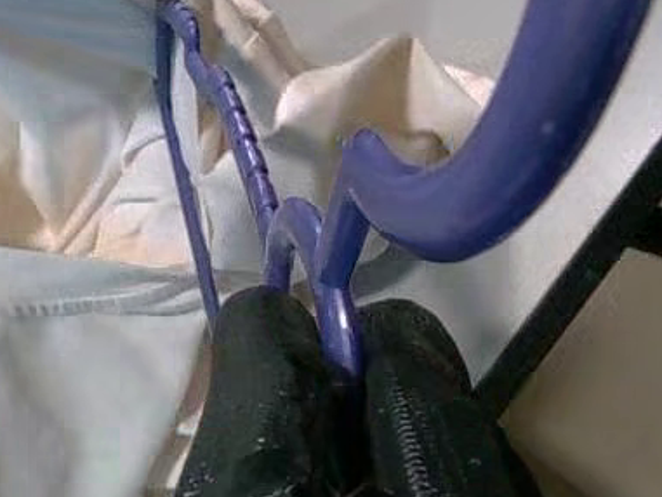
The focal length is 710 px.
Is the camera closer to the surface at 407,2 than to the surface at 648,77?
No
Range to the spot at 549,99? A rough figure will do.
54 mm
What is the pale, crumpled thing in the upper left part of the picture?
It looks like a piece of loose, wrinkled fabric.
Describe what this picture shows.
Two dark gripper fingers are around part of a glossy purple-blue hanger-like object, with pale, crumpled fabric behind it.
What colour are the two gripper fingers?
Black or very dark green
